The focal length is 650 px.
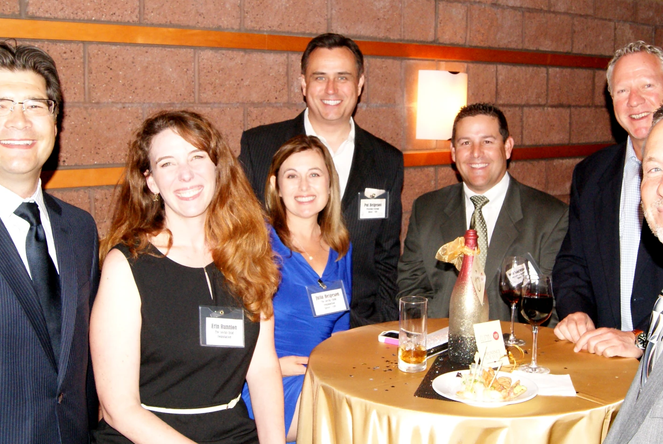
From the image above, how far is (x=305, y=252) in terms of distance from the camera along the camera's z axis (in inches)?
110

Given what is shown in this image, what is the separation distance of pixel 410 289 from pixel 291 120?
3.39ft

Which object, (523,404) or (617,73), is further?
(617,73)

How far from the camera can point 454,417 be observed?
1.64m

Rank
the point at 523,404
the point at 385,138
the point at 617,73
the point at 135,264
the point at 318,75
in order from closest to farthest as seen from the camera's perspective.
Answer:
the point at 523,404
the point at 135,264
the point at 617,73
the point at 318,75
the point at 385,138

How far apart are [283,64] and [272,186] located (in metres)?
1.07

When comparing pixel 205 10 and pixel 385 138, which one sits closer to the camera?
pixel 205 10

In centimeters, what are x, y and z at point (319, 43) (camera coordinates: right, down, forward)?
(-6, -88, 317)

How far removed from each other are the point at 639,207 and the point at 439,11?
225cm

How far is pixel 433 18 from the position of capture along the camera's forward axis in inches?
166

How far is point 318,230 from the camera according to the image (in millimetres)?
2905

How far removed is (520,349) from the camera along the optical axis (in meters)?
2.10

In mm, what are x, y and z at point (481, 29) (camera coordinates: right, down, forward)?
(1057, -1352, 4473)

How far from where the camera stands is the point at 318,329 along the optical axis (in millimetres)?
2680

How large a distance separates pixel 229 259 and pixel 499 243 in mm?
1423

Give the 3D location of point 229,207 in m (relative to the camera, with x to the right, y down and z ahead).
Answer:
(-0.35, -0.05, 2.27)

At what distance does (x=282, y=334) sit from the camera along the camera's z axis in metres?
2.69

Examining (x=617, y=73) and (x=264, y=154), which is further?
(x=264, y=154)

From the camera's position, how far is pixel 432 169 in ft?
14.4

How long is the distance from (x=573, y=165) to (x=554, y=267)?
272 centimetres

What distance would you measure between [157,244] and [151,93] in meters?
1.37

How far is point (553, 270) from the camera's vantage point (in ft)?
9.07

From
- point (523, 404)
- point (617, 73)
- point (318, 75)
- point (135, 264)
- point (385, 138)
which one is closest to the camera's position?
point (523, 404)
